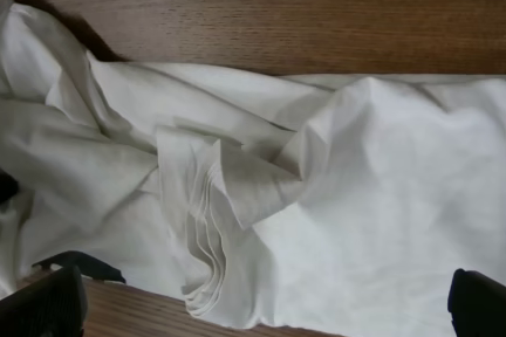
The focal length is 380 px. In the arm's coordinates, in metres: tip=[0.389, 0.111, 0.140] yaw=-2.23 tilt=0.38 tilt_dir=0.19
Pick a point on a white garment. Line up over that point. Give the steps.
White garment: pixel (353, 184)
Going straight down, the gripper lands at: (341, 172)
Error right in the image: about 0.007 m
Error up in the image: about -0.007 m
Image right, in the arm's axes = (cos(yaw), sin(yaw)) = (cos(-2.23), sin(-2.23)) = (-0.612, -0.790)
Image up, in the arm's axes = (-sin(yaw), cos(yaw)) = (0.790, -0.612)
Move = error right * image right + error up * image up = 0.007 * (-0.612, -0.790) + (-0.007) * (0.790, -0.612) = (-0.010, -0.001) m
New position = tip + move = (0.389, 0.111) + (-0.010, -0.001) = (0.379, 0.110) m
Distance to move = sqrt((-0.010)^2 + (-0.001)^2) = 0.010 m
Lined up before the move (within 0.02 m)? 0.010 < 0.02, so yes
